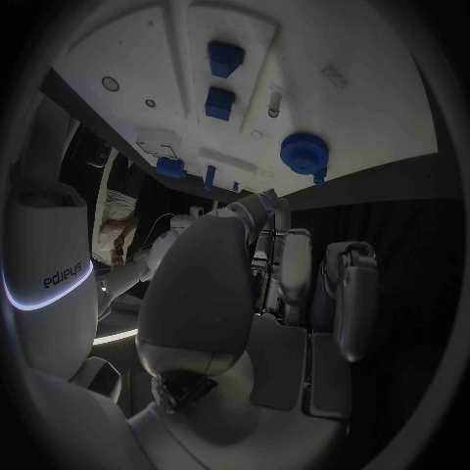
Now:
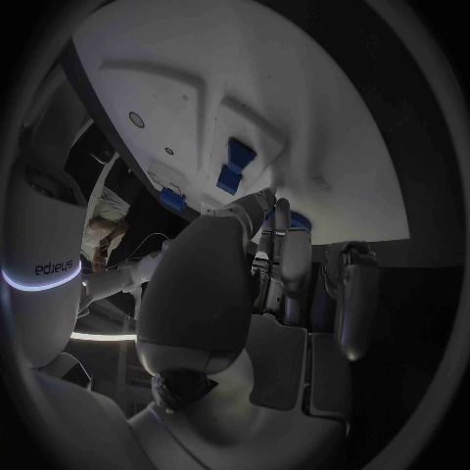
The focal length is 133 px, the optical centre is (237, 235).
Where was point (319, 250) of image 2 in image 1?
[339, 186]
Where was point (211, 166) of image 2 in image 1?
[198, 98]
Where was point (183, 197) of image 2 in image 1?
[181, 162]
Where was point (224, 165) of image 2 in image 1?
[211, 88]
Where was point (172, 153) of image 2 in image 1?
[154, 104]
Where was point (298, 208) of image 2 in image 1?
[308, 124]
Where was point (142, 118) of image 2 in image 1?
[115, 79]
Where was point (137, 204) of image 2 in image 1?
[143, 195]
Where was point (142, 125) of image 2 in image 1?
[117, 87]
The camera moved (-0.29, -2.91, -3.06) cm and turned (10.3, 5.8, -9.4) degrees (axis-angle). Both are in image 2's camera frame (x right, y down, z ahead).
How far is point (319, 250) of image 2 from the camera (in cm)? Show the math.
In image 1: (339, 186)
Lens distortion: too large to triangulate
Depth ≈ 24.2 cm
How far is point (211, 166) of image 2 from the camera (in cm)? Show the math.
In image 1: (198, 98)
Lens distortion: too large to triangulate
Depth ≈ 14.4 cm
